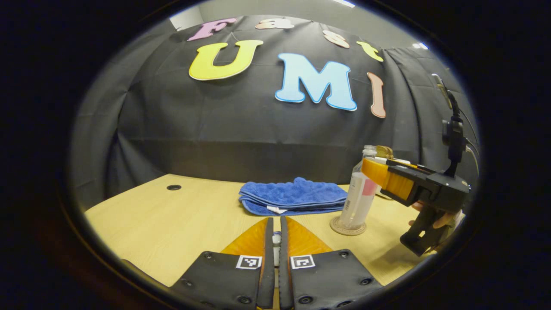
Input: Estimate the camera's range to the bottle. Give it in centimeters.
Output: Around 22.8 cm.
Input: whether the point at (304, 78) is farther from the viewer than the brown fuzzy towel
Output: Not in view.
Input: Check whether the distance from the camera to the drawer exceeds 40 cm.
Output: Drawer not visible.
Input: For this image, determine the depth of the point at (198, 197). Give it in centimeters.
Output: Around 37.1 cm.
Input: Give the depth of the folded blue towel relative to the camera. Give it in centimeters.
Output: Around 37.6 cm.
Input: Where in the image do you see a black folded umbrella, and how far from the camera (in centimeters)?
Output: Not in the image.
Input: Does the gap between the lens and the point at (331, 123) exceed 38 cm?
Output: Yes.
